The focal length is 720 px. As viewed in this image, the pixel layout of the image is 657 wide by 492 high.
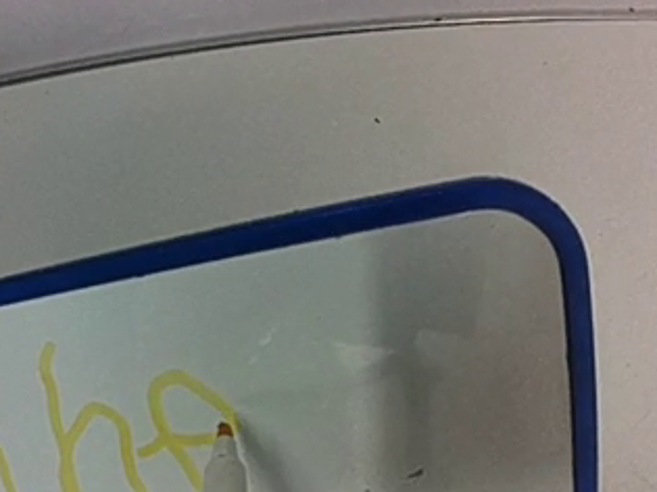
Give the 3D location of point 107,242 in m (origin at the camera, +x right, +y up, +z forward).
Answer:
(-0.137, 0.003, 0.432)

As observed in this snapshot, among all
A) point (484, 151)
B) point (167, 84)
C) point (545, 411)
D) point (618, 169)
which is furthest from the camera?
point (167, 84)

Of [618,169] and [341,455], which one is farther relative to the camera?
[618,169]

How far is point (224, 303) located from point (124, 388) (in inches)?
1.29

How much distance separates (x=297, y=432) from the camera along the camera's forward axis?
15.6cm

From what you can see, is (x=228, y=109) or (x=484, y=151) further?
(x=228, y=109)

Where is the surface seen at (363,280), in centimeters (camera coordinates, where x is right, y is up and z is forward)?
(0.7, -0.7, 14.5)

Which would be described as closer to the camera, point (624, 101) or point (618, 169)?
point (618, 169)

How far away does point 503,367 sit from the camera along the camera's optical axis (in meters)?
0.148

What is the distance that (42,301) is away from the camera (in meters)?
0.151

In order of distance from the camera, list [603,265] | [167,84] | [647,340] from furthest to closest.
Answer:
1. [167,84]
2. [603,265]
3. [647,340]

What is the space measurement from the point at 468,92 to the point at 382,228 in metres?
0.340

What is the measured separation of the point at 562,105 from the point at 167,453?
360mm

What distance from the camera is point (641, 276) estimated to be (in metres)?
0.348

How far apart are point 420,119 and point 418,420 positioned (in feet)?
1.052

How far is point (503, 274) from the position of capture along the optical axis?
0.142 metres

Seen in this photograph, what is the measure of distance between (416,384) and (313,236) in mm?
39

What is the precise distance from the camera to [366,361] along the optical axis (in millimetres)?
150

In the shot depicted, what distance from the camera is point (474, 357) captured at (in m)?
0.148

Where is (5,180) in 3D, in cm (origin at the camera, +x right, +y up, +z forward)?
(-24.0, 5.3, 50.0)

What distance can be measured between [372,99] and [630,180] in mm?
175

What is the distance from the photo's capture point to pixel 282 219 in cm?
14.3

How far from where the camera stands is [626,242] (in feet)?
1.188
